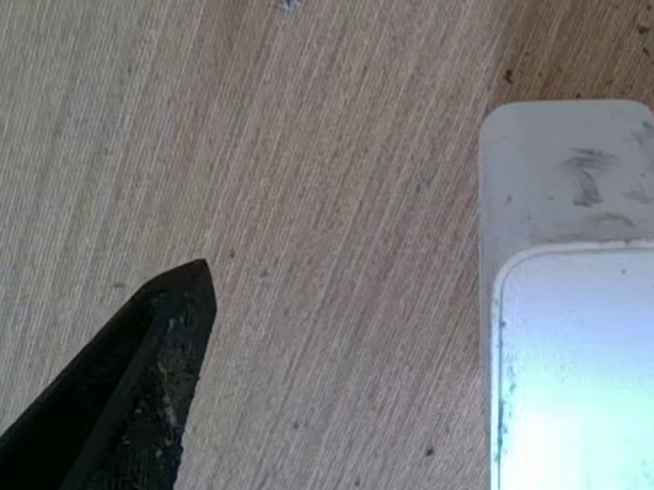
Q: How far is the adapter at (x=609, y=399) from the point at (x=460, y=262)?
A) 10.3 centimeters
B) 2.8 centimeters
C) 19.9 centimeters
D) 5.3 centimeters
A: D
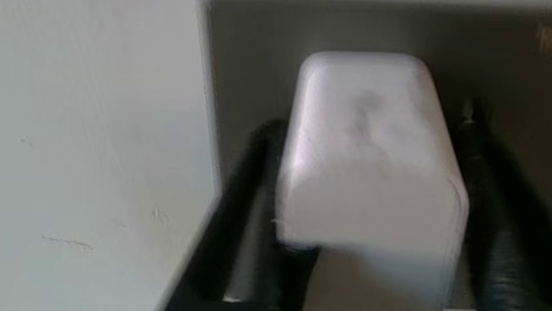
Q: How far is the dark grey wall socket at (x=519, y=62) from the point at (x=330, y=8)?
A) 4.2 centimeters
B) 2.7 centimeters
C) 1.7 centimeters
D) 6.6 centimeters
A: A
